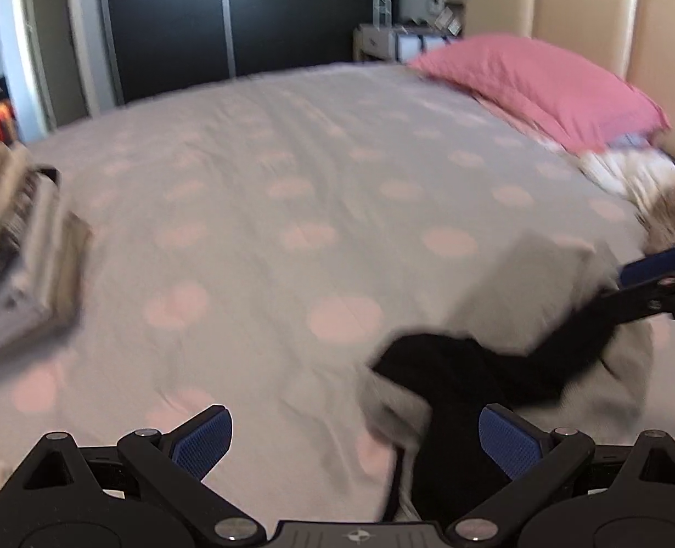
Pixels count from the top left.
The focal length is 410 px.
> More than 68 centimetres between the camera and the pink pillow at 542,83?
yes
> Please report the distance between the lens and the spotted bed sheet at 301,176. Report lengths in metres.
The camera is 0.655 metres from the spotted bed sheet at 301,176.
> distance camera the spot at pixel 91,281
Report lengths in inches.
18.0 inches, roughly.
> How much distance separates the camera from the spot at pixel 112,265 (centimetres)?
That's 48.4 centimetres.
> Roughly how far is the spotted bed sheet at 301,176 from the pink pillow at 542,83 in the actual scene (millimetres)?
It comes to 687 millimetres.
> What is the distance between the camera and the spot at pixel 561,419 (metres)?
0.281 metres.
